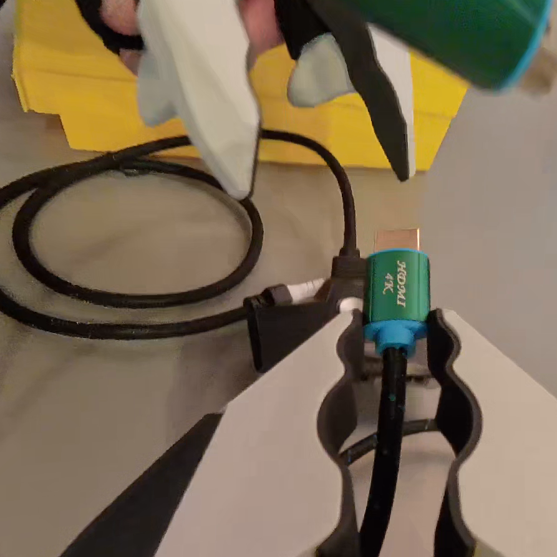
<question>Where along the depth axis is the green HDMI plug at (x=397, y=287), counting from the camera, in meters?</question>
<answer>About 0.140 meters.</answer>
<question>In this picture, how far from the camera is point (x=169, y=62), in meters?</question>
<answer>About 0.163 meters.</answer>
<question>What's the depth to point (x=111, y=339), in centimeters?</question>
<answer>About 26.4 centimeters.</answer>
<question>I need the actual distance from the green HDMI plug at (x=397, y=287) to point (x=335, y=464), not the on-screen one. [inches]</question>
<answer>About 2.9 inches.</answer>
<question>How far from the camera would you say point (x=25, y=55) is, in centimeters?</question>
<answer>About 34.2 centimeters.</answer>
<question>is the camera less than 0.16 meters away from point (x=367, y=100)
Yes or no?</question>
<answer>No.</answer>
